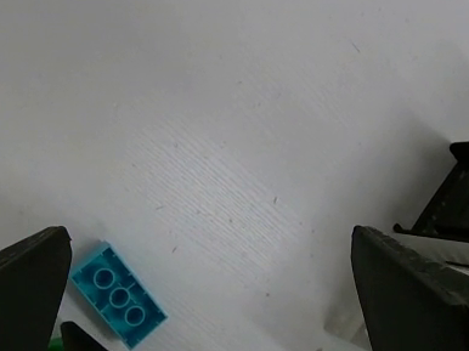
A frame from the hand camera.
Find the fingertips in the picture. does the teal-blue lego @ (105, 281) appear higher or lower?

Lower.

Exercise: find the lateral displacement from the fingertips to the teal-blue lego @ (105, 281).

Left 0.070 m.

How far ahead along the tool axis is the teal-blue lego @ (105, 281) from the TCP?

0.059 m.

